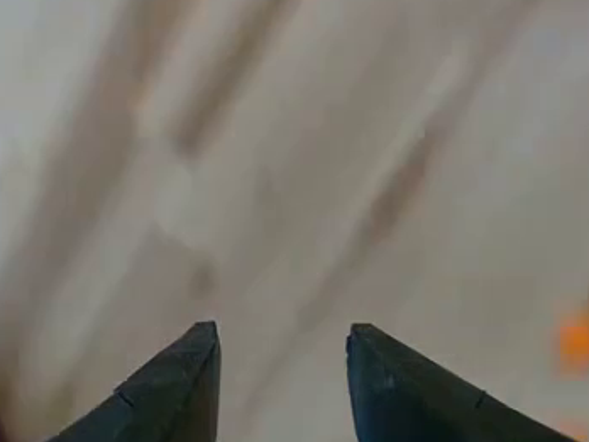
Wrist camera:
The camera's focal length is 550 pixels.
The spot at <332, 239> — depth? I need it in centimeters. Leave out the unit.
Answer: 27.1
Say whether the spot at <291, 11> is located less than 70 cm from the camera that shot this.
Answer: Yes
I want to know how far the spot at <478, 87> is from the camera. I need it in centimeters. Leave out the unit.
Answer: 26.4
